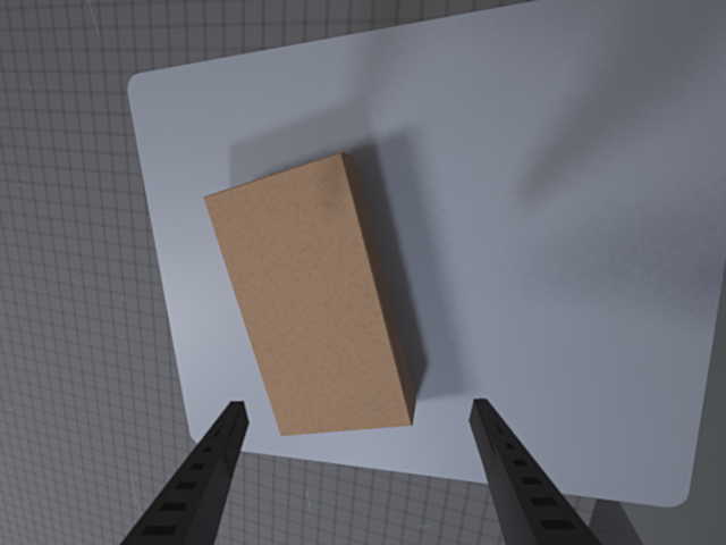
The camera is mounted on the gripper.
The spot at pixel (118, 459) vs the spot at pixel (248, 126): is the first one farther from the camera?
yes

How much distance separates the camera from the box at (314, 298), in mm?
~183mm

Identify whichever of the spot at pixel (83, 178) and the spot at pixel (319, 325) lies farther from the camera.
the spot at pixel (83, 178)

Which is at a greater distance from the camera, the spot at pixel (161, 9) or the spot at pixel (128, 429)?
the spot at pixel (128, 429)

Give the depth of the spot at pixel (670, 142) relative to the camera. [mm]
~153mm

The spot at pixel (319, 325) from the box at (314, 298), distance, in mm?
~15mm

